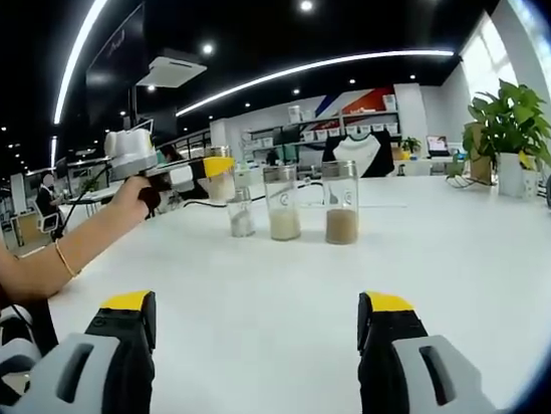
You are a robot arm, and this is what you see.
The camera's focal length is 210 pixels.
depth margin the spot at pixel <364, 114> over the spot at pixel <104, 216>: 414.3 cm
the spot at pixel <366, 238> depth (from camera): 31.2 cm
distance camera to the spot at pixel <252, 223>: 39.4 cm
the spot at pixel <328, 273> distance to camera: 23.3 cm
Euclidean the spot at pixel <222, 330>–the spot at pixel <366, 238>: 25.1 cm
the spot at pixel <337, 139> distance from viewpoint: 125.0 cm
